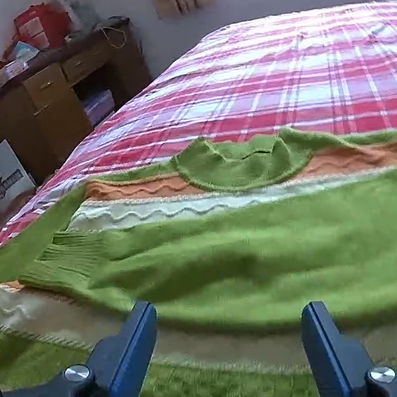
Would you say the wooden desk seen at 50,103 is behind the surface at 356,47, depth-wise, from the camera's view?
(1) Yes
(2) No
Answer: (1) Yes
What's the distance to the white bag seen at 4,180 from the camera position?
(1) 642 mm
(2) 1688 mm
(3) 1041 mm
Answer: (2) 1688 mm
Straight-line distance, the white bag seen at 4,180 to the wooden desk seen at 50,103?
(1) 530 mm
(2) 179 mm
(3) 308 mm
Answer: (1) 530 mm
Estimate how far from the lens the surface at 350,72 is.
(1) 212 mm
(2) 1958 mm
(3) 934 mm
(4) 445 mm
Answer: (4) 445 mm
